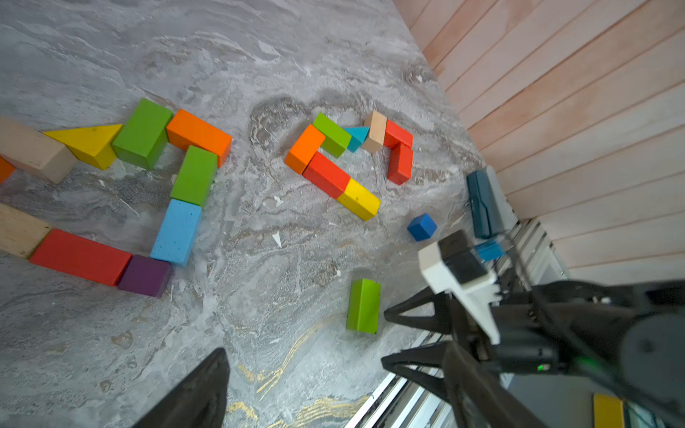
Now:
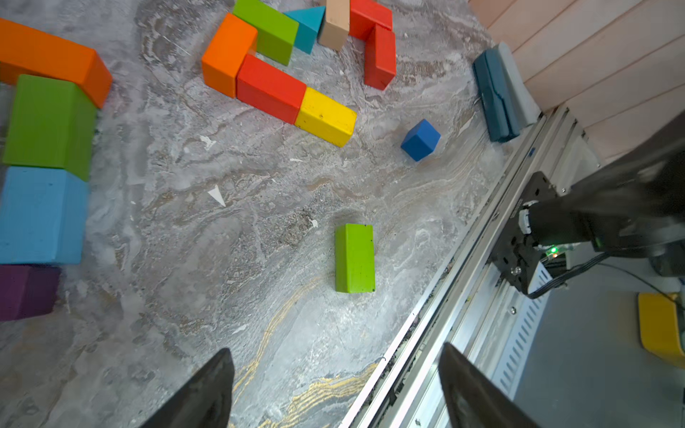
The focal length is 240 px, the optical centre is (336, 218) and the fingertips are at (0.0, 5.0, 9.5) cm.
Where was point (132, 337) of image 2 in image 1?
[204, 328]
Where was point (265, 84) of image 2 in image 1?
[325, 172]
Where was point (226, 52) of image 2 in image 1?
[304, 148]
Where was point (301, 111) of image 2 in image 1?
[344, 193]
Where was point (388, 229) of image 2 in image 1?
[390, 289]
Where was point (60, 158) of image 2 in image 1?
[200, 199]
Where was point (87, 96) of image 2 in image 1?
[218, 161]
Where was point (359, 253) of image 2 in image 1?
[368, 302]
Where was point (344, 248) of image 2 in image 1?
[359, 296]
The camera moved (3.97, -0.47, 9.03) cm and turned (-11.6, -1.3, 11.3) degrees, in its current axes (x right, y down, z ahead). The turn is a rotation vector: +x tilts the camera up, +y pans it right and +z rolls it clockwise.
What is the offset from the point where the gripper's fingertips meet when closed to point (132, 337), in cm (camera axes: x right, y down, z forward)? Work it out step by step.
Match in image 1: (204, 328)
Lens distortion: small
Corrected for the turn = (204, 328) rotated by (11.6, 1.3, -11.3) degrees = (238, 294)
Disparity in x = 238 - 132 = 106 px
Pixels from centre = 238 - 336 = -98 px
Depth = (focal length * move right - pixels from centre * move ahead) / disparity = (240 * 3.97 - (-98) * 9.03) / 106 = (952.8 - (-884.94)) / 106 = 1837.74 / 106 = 17.3 cm
Right of the camera: about -14.7 cm
Down from the camera: about 8.1 cm
From the fingertips = (right, down, depth) - fingertips = (-14.7, 8.1, 17.3) - (0.0, 5.0, 9.5) = (-14.7, 3.1, 7.8) cm
Between the fingers? no
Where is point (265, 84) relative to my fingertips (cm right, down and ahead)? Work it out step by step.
Match in image 1: (325, 172)
Lens distortion: small
Corrected for the turn = (325, 172) rotated by (11.6, 1.3, -11.3) degrees = (316, 122)
Disparity in x = 316 - 265 = 51 px
Pixels from centre = 316 - 336 = -20 px
Depth = (focal length * move right - pixels from centre * move ahead) / disparity = (240 * 3.97 - (-20) * 9.03) / 51 = (952.8 - (-180.6)) / 51 = 1133.4 / 51 = 22.2 cm
Right of the camera: about -6.5 cm
Down from the camera: about -11.6 cm
From the fingertips = (right, down, depth) - fingertips = (-6.5, -11.6, 22.2) - (0.0, 5.0, 9.5) = (-6.5, -16.6, 12.7) cm
Between the fingers? no
